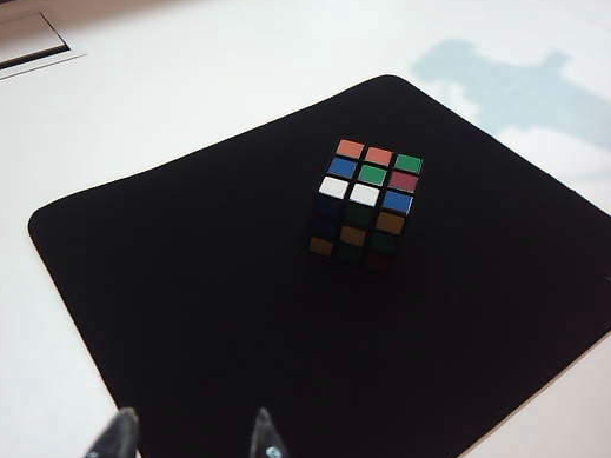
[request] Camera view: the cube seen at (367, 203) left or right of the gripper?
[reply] Right, judging by the image.
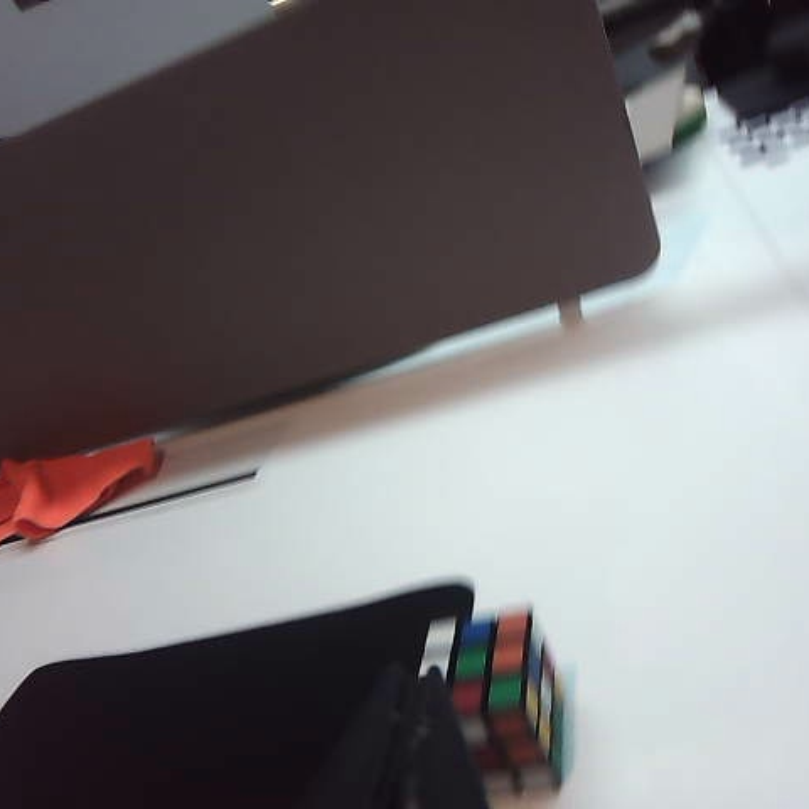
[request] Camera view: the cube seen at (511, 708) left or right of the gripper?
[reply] Right, judging by the image.
